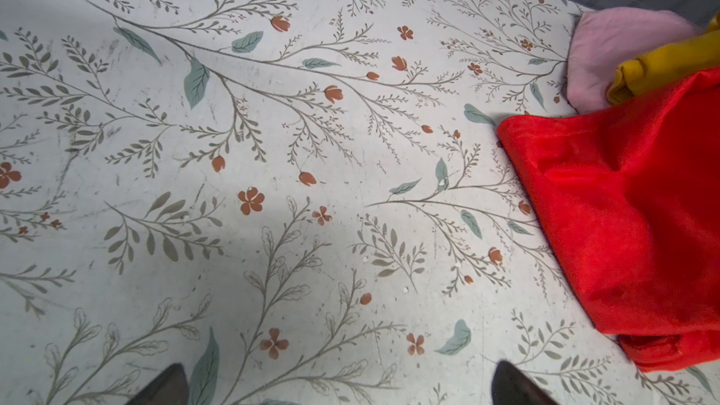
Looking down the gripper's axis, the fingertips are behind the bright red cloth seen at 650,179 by 0.15 metres.
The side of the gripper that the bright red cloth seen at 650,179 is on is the right.
